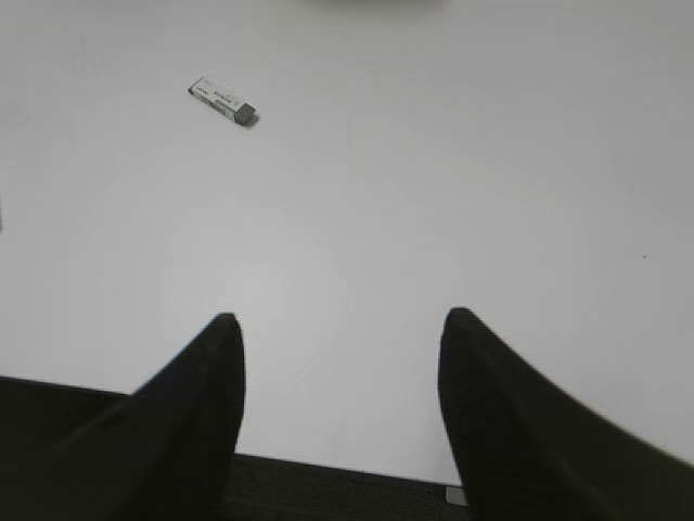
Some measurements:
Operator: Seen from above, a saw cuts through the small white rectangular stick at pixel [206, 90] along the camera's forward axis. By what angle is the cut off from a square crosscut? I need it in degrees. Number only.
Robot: 37
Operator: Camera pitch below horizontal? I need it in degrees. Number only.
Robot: 66
